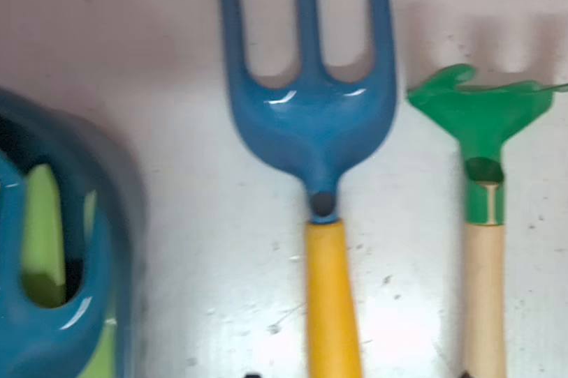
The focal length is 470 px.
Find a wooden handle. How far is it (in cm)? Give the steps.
Location: (332, 321)
Opposite edges: (308, 349), (359, 345)
Size in pixels = √((359 - 308)² + (349 - 345)²) = 51 px
Real size ≈ 2.2 cm
Depth = focal length × real size / size in pixels = 470 × 2.2 / 51 = 20.3 cm
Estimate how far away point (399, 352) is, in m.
0.224
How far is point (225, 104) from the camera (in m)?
0.200
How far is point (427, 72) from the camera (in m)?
0.213
